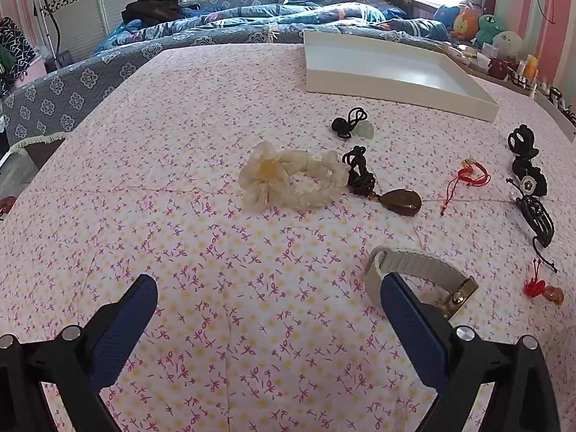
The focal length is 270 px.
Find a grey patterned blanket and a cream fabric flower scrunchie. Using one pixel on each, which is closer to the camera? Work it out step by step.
Grey patterned blanket: at (46, 109), depth ≈ 81.9 cm
Cream fabric flower scrunchie: at (263, 179), depth ≈ 21.6 cm
Depths: 21.6 < 81.9
Closer to the camera: cream fabric flower scrunchie
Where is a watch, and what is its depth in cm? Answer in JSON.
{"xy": [385, 260], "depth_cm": 16.7}
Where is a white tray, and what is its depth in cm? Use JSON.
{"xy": [354, 65], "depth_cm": 42.4}
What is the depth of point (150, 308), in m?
0.098
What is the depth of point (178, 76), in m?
0.415
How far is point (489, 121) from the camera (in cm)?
32.5
